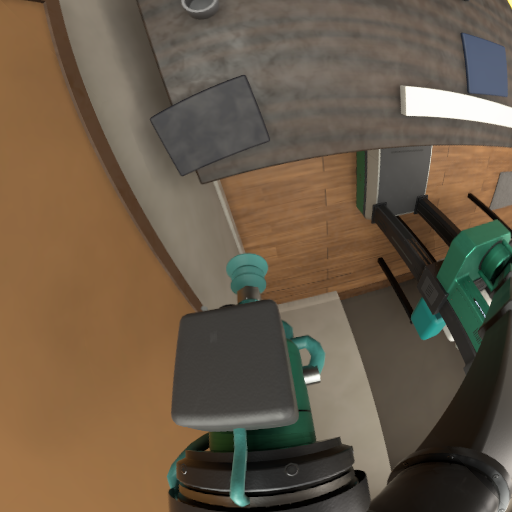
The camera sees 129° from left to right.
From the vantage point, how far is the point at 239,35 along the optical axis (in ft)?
1.004

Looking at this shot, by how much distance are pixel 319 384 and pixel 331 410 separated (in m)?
0.240

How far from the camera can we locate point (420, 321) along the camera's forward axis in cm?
112.2

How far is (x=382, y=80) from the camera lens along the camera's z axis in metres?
0.370

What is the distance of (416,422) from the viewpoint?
1.176 meters

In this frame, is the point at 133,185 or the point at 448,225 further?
the point at 448,225

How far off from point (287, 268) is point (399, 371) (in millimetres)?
1400

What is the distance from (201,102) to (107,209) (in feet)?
0.909

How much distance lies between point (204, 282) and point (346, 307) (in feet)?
6.183

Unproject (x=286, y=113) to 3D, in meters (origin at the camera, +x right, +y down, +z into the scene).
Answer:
(0.068, -0.317, 0.436)

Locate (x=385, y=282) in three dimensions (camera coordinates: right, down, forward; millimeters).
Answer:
(1382, 283, 2149)

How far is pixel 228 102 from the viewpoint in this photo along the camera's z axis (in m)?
0.382

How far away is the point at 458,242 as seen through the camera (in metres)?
0.572

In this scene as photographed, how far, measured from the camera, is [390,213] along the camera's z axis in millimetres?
1124

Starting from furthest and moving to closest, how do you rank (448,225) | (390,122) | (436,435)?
(448,225) → (390,122) → (436,435)

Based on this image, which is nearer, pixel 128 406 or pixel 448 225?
pixel 128 406

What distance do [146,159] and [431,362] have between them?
2449 mm

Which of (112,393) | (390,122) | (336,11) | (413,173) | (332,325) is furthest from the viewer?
(332,325)

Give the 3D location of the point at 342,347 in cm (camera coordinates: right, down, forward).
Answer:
(72.8, 77.0, 171.6)

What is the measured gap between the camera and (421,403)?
4.178 feet

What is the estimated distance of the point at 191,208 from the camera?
2.445 feet

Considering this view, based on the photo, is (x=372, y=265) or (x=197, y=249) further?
(x=372, y=265)

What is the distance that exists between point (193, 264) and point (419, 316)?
1342mm
